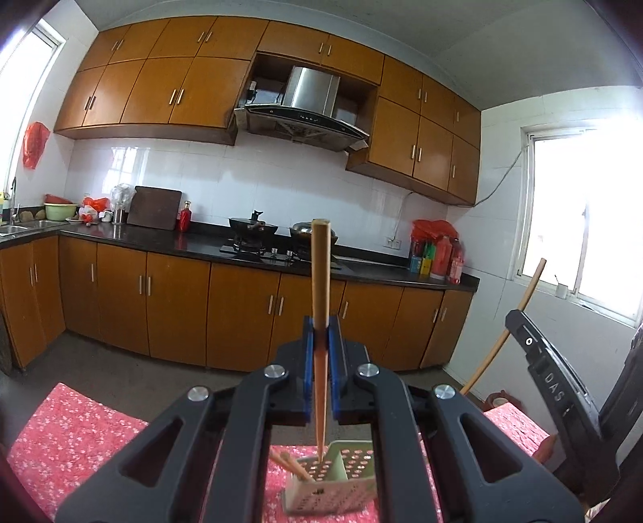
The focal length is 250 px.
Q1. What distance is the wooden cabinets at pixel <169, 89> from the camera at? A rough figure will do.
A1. about 109cm

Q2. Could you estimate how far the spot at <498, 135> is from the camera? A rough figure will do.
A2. about 157cm

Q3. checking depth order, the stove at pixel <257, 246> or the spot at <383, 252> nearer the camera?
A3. the stove at pixel <257, 246>

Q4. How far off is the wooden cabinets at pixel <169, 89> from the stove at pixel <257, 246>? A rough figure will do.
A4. about 127cm

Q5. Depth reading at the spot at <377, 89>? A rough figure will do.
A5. about 147cm

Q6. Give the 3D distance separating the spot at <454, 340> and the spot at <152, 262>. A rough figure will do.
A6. about 229cm

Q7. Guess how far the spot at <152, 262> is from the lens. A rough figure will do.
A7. about 112cm

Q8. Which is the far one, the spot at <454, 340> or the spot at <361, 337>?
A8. the spot at <454, 340>

